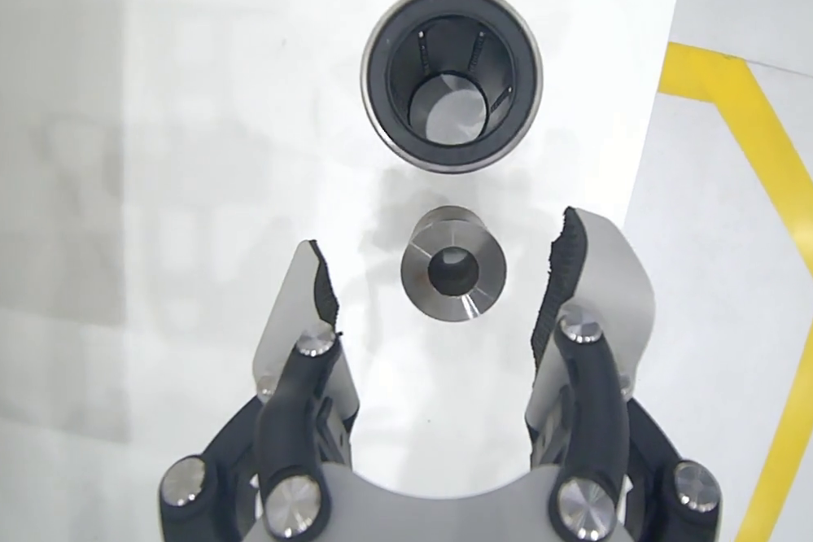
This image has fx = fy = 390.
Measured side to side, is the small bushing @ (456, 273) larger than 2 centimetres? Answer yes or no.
Yes
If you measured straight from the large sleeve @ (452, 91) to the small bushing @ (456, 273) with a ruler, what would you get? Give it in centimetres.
8.5
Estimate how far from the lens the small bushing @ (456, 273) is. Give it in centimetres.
14.1
